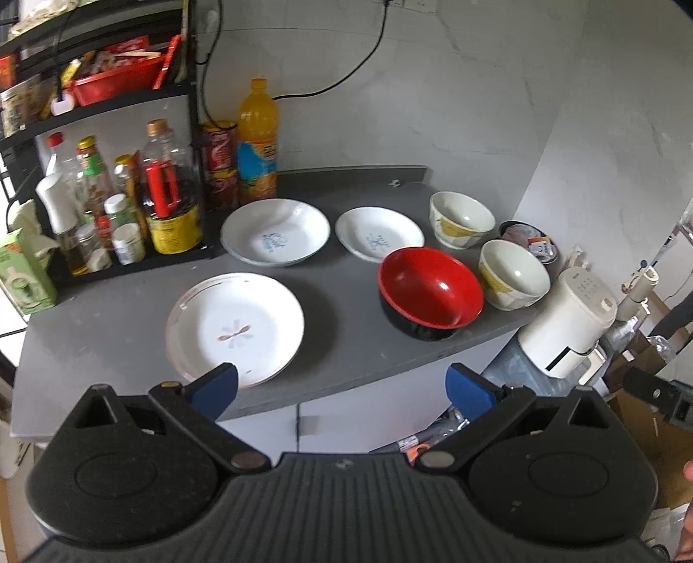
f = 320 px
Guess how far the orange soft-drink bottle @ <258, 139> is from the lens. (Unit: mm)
about 541 mm
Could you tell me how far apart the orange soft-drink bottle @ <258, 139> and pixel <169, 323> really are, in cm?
about 36.4 cm
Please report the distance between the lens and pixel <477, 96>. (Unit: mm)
about 713 mm
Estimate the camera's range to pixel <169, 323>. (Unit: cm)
about 41.0 cm
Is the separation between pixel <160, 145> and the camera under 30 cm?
no
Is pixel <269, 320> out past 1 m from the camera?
no
